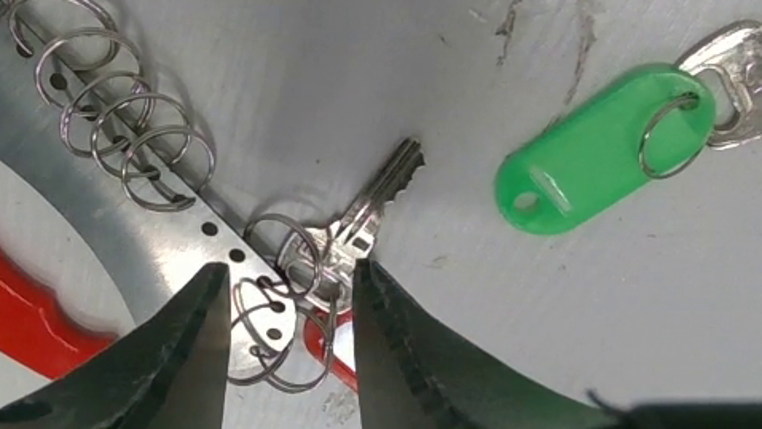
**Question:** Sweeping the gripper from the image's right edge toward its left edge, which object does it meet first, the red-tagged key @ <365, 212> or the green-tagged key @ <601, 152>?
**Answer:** The green-tagged key.

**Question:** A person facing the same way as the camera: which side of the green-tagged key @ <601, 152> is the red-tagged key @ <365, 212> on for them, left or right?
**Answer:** Left.

